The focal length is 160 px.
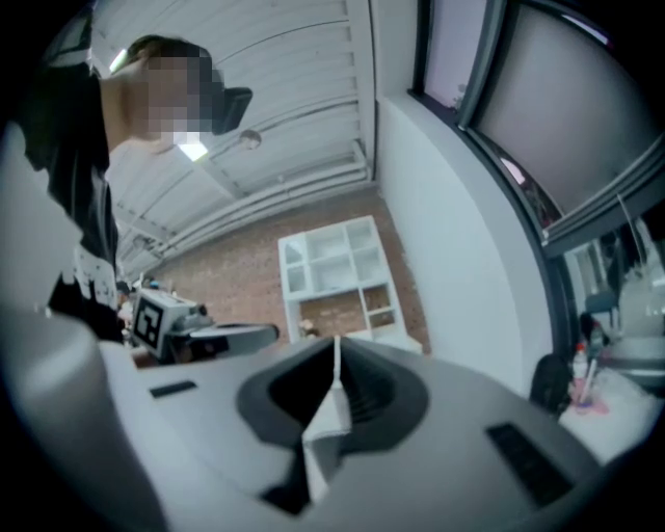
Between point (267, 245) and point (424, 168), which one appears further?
point (267, 245)

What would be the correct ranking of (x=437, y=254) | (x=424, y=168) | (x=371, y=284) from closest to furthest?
(x=424, y=168), (x=437, y=254), (x=371, y=284)

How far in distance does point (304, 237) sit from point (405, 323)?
1370 millimetres

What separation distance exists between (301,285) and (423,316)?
1.287 m

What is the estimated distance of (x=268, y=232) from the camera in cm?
203.6

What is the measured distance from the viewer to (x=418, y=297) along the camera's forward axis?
1.527 m

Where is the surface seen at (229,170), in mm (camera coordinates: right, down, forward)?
(-1390, -1196, 1592)

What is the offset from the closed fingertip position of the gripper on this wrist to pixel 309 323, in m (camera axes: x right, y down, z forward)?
(-0.278, 0.561, 1.409)

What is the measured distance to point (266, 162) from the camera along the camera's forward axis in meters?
1.662

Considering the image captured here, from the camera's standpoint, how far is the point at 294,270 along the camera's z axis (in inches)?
58.74

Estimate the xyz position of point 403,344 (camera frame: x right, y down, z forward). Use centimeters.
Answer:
(46.3, 56.3, 96.4)

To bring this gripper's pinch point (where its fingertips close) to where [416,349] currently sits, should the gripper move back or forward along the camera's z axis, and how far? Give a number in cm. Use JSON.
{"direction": "forward", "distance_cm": 71.9}

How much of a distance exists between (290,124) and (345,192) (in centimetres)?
107.5

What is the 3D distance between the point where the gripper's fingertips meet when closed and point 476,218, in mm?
821

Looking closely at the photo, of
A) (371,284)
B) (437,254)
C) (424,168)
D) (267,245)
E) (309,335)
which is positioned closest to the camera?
(424,168)

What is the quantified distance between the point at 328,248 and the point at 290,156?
4.178ft

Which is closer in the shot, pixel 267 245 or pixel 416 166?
pixel 416 166

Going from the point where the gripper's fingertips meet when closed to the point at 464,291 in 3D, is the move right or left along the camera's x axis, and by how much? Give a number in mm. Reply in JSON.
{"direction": "right", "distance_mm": 756}

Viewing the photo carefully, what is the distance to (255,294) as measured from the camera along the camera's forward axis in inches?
72.26

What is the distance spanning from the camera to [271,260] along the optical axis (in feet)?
6.282

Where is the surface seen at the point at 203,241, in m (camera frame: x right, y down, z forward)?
(-2.348, -0.387, 2.222)

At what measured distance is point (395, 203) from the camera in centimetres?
158.1

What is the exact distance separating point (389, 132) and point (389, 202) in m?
0.795

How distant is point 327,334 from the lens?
5.172 feet

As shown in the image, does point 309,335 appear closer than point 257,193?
Yes

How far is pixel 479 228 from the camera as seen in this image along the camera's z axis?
21.61 inches

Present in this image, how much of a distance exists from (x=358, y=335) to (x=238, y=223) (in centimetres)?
220.7
